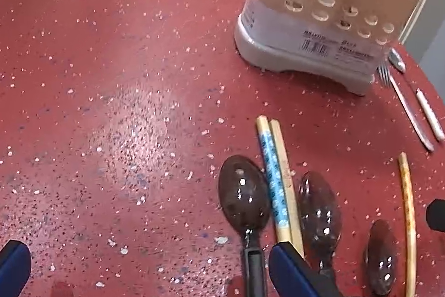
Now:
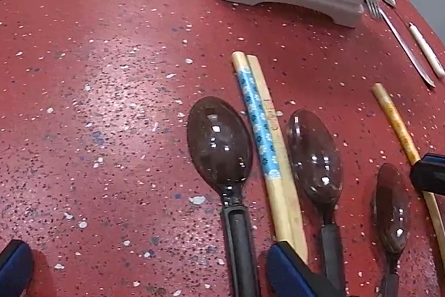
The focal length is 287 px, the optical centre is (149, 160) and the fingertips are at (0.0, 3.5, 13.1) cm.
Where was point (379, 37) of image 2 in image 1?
[386, 104]
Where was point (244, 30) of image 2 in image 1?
[269, 96]
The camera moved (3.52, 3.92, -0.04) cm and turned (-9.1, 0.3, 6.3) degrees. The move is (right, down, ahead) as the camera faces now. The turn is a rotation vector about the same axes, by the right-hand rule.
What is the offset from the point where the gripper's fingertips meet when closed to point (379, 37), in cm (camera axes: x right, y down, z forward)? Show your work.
Same point in image 1: (386, 104)
Lens distortion: too large to triangulate
Depth by eye ≈ 17.5 cm
Right of the camera ≈ 20.4 cm
Down from the camera ≈ -10.9 cm
Offset = (right, down, depth) − fingertips = (20.4, -10.9, 17.5) − (0.0, 3.5, 13.1) = (20.4, -14.4, 4.4) cm
Is that point where the fingertips would close? no
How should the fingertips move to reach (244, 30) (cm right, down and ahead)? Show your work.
Same point in image 1: (269, 96)
Lens distortion: too large to triangulate
Depth by eye ≈ 16.0 cm
Right of the camera ≈ 6.0 cm
Down from the camera ≈ -8.1 cm
Offset = (right, down, depth) − fingertips = (6.0, -8.1, 16.0) − (0.0, 3.5, 13.1) = (6.0, -11.6, 2.9) cm
Is that point where the fingertips would close? no
